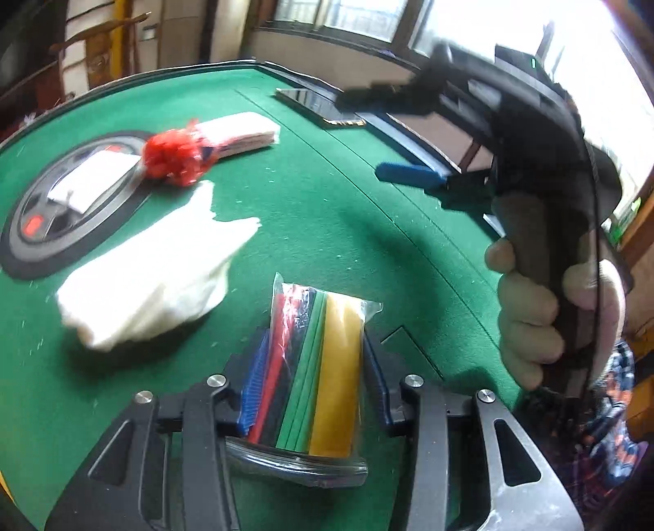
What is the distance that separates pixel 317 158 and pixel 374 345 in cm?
22.2

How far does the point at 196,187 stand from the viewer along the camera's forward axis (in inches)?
7.63

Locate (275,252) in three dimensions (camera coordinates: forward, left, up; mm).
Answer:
(173, 27, 12)

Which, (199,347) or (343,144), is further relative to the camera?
(343,144)

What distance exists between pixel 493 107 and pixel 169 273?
176 mm

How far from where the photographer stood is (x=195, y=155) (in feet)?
0.589

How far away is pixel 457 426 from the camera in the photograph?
61mm

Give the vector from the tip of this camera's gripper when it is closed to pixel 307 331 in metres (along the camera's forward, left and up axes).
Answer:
(-0.013, 0.003, 0.005)

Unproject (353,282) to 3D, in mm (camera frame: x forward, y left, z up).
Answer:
(173, -27, -10)

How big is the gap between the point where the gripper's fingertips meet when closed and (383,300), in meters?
0.063

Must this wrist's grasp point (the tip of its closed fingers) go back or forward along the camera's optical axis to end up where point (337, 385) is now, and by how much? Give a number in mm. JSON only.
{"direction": "back", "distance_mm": 29}

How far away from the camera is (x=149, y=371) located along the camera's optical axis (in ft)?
0.353

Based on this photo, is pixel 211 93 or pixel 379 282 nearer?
pixel 379 282

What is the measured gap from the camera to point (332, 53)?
39.83 inches

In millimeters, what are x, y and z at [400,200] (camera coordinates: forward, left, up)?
(248, -91, 72)

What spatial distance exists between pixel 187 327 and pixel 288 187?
0.147 metres

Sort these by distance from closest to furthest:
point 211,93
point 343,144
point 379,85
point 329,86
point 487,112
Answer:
point 487,112 < point 379,85 < point 343,144 < point 211,93 < point 329,86

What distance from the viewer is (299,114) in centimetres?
33.2

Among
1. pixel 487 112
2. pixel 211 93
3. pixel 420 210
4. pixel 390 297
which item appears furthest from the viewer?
pixel 211 93

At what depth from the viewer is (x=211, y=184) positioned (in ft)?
0.654

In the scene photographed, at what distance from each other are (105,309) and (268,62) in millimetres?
719

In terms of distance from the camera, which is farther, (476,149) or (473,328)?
(476,149)

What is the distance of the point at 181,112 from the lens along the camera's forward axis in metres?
0.280

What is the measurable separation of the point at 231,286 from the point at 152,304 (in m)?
0.059

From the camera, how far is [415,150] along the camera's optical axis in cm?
32.9

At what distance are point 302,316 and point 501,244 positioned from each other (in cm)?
12.1

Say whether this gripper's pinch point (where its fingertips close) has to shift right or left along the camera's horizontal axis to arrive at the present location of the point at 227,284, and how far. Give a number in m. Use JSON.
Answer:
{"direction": "left", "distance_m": 0.053}
